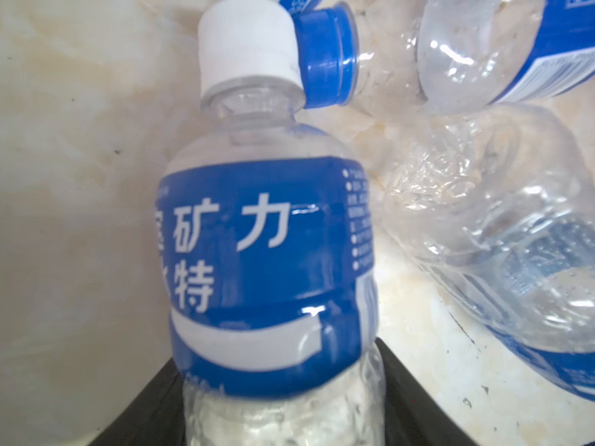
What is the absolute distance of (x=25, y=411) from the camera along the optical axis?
3.55 inches

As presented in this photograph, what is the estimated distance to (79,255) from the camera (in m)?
0.09

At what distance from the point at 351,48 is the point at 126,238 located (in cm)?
10.6

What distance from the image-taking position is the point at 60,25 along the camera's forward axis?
0.277 ft

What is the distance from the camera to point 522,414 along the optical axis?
6.68 inches

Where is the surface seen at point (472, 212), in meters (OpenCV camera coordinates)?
(0.056, -0.004, 0.086)

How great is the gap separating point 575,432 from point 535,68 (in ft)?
0.75

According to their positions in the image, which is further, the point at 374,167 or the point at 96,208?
the point at 374,167

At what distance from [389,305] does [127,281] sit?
0.408 ft

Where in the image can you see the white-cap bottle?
(264, 251)

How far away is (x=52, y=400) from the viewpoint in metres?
0.09

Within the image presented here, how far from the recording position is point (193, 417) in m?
0.06

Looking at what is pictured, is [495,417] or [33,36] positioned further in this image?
[495,417]

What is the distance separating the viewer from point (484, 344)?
15.7 centimetres

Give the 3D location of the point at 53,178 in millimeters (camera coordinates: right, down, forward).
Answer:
(-92, -16, 87)

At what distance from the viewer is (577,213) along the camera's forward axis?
0.257ft

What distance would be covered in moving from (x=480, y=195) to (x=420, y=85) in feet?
0.13

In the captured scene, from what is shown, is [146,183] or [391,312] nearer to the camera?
[146,183]
